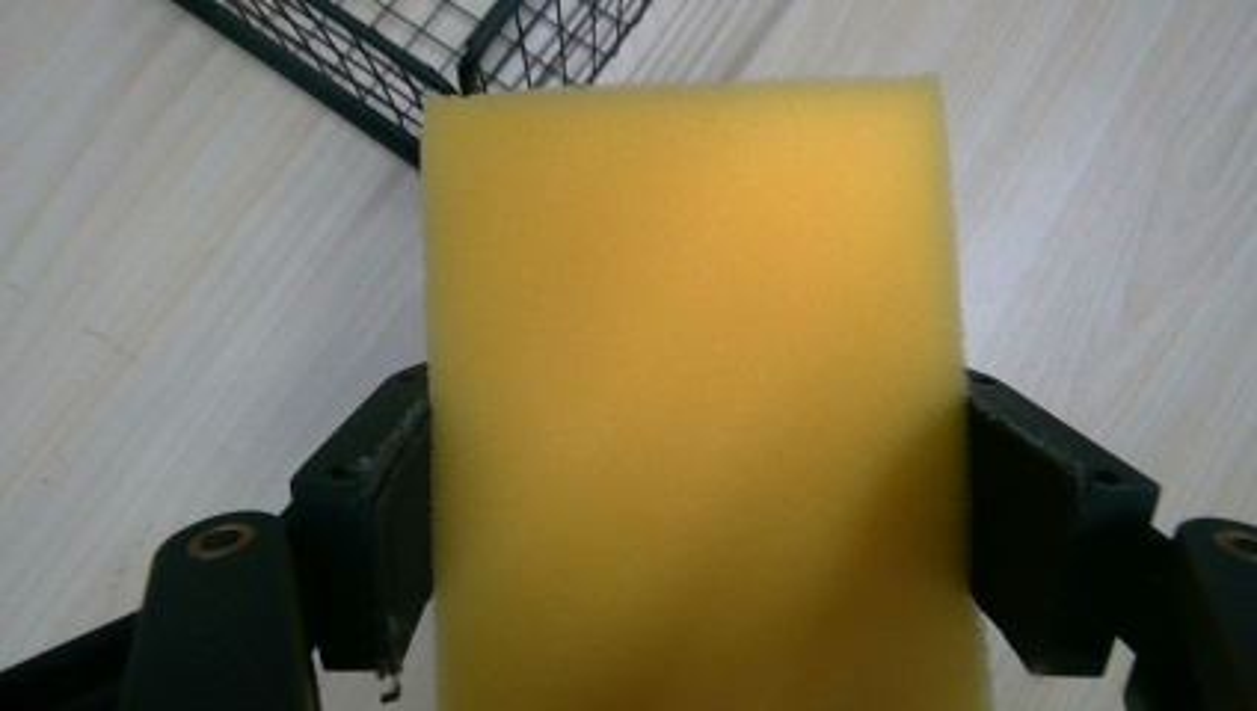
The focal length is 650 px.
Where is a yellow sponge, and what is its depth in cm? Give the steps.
Pixel: (695, 324)
Opposite edges: (433, 409), (961, 394)
Apparent size = √((961 - 433)² + (409 - 394)²) = 528 px
Real size ≈ 6.8 cm
Distance from the camera = focal length · real size / apparent size = 650 · 6.8 / 528 = 8.4 cm
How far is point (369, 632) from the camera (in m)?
0.069
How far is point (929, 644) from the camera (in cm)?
8.1
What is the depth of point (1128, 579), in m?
0.067
